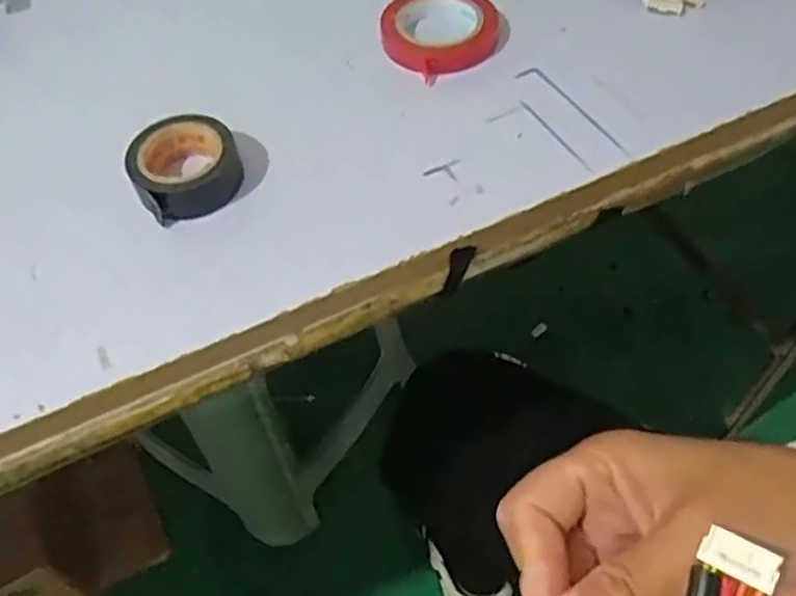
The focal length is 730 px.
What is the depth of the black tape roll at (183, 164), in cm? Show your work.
Edges: (131, 183), (237, 149)
Actual size ~ 4.9 cm
Size in the image = sqrt((237 - 131)**2 + (183 - 149)**2) = 111 px
Distance = focal length * actual size / size in the image = 730 * 4.9 / 111 = 32.2 cm
